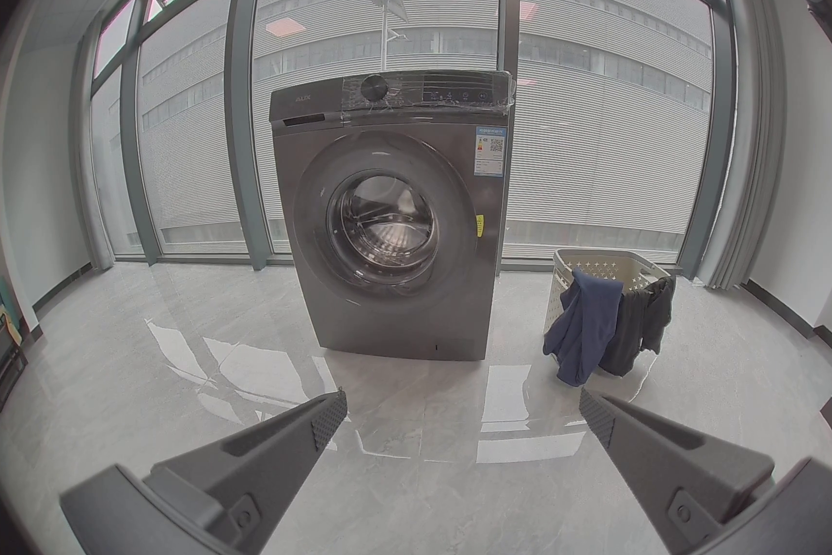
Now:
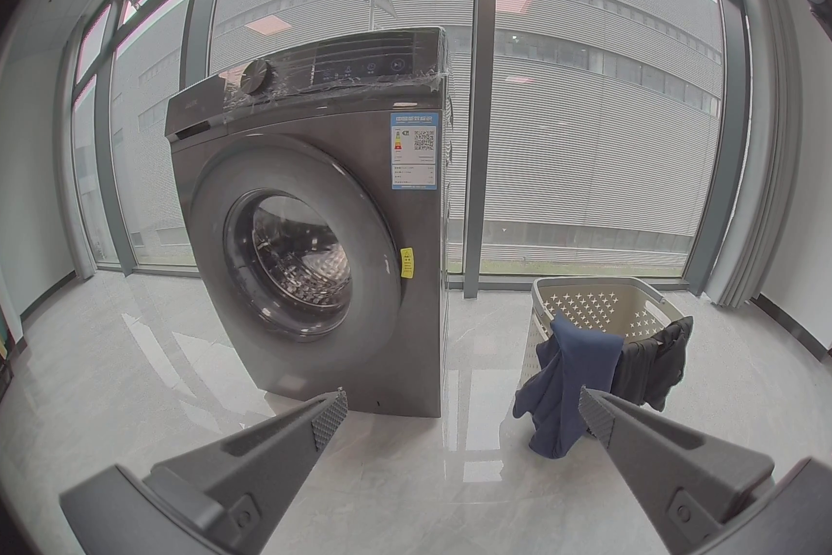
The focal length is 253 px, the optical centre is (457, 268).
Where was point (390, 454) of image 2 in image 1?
[447, 389]
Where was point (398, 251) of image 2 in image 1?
[472, 219]
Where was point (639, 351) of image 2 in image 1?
[635, 295]
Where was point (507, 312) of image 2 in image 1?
[527, 287]
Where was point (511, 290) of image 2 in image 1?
[528, 271]
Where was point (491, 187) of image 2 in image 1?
[510, 182]
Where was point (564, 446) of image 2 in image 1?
[585, 372]
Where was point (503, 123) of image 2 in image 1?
[522, 128]
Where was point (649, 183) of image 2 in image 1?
[645, 180]
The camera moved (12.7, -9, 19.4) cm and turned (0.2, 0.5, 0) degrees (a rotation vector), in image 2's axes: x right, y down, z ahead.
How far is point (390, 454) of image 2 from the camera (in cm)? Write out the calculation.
Match in image 1: (447, 389)
Lens distortion: too large to triangulate
Depth by eye: about 52.4 cm
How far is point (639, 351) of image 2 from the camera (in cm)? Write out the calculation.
Match in image 1: (635, 295)
Lens distortion: too large to triangulate
Depth by eye: about 43.9 cm
